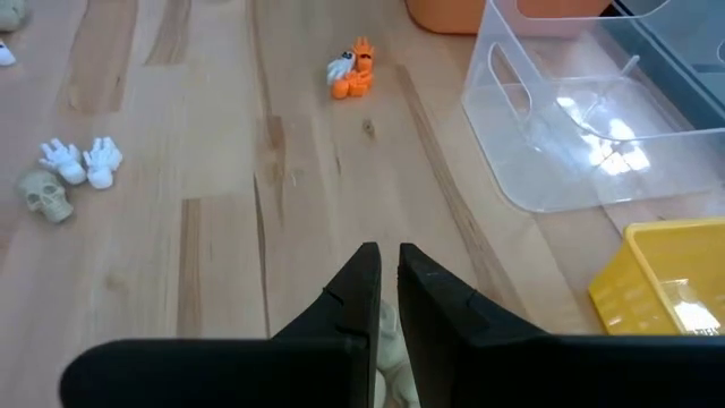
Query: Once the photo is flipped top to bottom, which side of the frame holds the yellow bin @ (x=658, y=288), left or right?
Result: right
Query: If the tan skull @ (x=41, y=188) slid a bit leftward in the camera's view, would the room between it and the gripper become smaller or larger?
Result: larger
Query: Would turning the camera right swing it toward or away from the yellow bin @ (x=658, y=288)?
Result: toward
